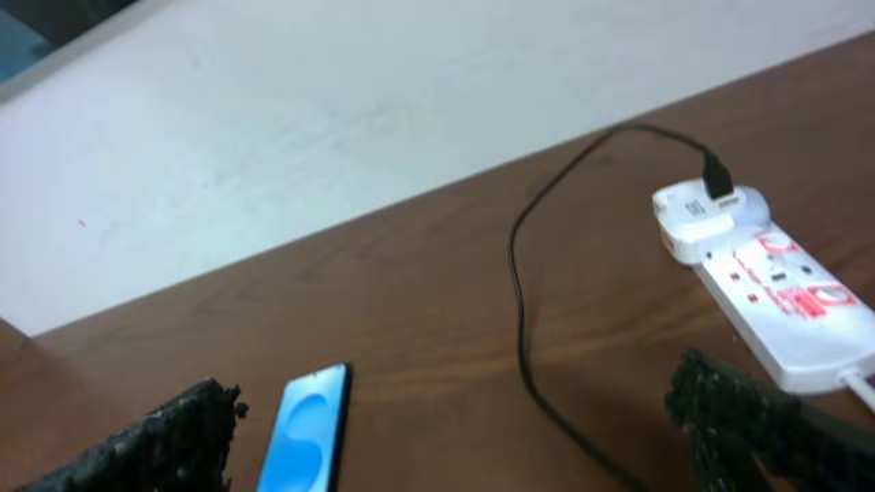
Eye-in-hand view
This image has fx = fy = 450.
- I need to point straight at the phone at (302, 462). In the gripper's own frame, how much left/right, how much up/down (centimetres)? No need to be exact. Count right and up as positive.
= -11, -24
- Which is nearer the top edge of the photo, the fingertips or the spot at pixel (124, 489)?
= The fingertips.
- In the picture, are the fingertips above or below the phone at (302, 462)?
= Above.
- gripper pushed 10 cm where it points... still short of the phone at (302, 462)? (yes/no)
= Yes.
